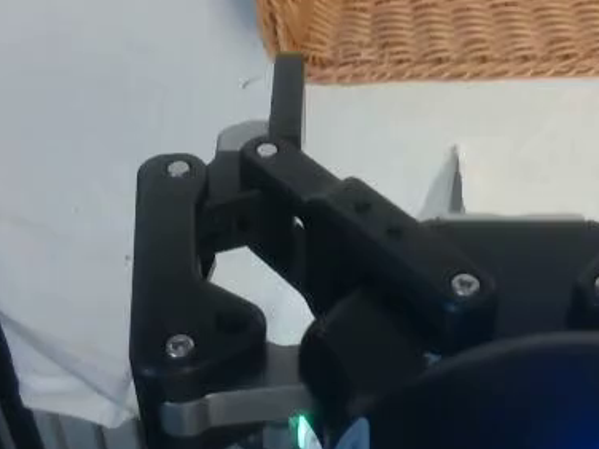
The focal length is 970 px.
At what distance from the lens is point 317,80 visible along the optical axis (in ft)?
1.88

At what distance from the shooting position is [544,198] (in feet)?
2.33

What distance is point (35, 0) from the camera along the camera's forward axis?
2.054 feet

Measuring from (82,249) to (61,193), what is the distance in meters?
0.06

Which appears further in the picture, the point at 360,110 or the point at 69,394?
the point at 69,394

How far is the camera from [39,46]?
65.2 centimetres

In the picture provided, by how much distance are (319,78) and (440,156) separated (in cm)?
15.2

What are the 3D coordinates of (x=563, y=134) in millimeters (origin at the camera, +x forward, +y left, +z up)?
(667, -184, 63)

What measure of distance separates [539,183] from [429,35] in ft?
0.59

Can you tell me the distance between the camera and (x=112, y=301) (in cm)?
84.6

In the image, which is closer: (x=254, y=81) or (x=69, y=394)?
(x=254, y=81)

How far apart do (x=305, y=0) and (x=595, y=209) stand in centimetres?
28.7

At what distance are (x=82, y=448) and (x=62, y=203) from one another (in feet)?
1.23

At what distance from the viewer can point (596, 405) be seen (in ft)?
0.36

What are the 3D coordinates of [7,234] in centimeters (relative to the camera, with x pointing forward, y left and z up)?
(79.0, 23.2, -0.8)

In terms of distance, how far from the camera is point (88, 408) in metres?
0.97

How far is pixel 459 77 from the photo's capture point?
1.854ft

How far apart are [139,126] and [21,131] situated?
0.280 feet

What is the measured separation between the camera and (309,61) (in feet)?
1.88

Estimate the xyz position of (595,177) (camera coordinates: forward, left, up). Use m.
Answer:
(0.693, -0.214, 0.034)
